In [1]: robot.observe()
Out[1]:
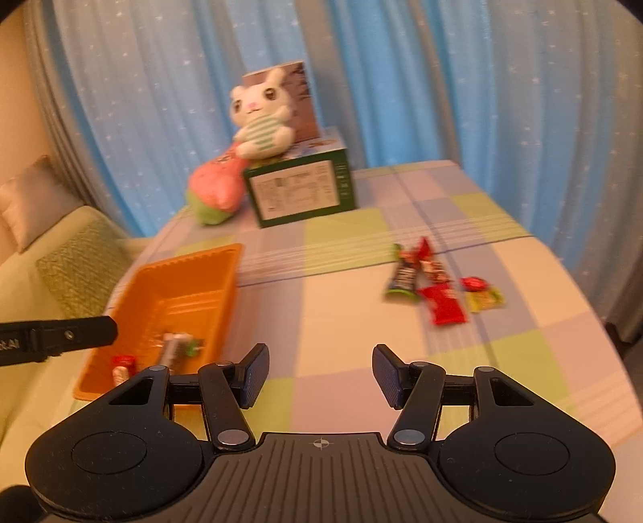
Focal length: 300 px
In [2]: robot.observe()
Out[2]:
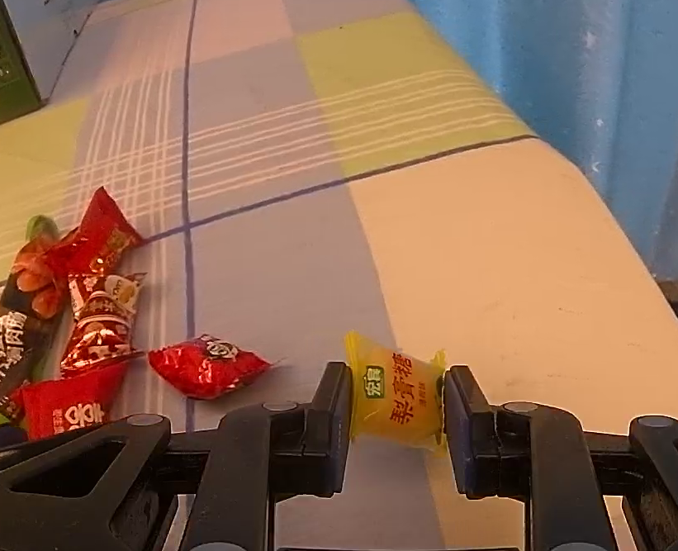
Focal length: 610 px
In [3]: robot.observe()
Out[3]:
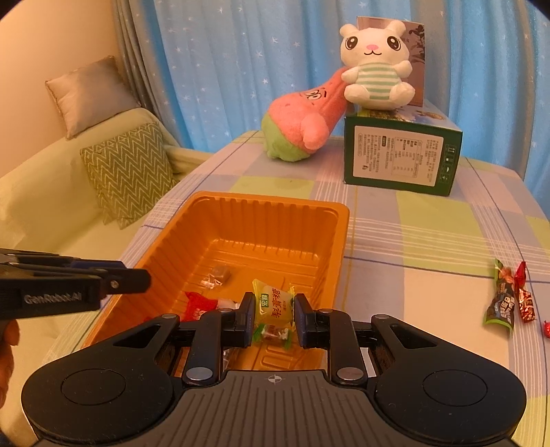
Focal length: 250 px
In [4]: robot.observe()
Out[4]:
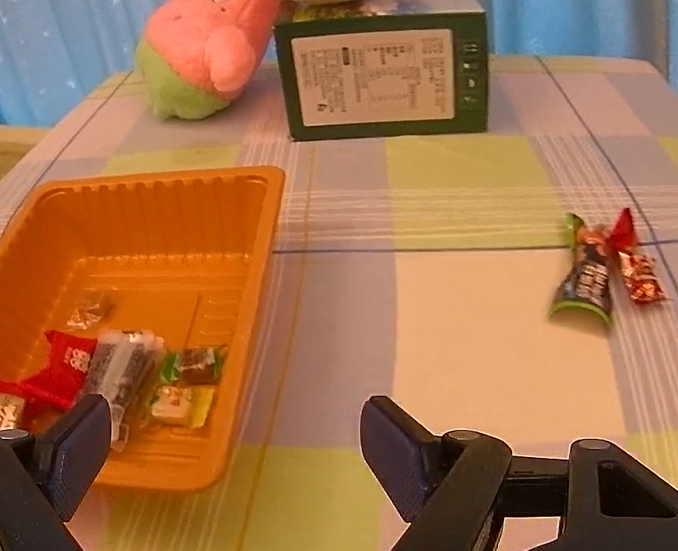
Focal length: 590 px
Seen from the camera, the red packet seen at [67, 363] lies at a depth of 36.0 centimeters.
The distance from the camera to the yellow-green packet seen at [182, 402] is 35.0 centimeters.
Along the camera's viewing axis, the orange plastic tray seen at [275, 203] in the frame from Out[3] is 31.7 centimeters out.
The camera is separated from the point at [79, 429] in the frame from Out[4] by 10.0 centimeters.
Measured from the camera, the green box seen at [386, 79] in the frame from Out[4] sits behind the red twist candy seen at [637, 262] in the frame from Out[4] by 15.1 centimeters.
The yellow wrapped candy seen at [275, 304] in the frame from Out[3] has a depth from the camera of 13.9 centimeters.
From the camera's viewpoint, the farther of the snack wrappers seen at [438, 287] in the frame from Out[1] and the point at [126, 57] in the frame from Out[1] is the point at [126, 57] in the frame from Out[1].
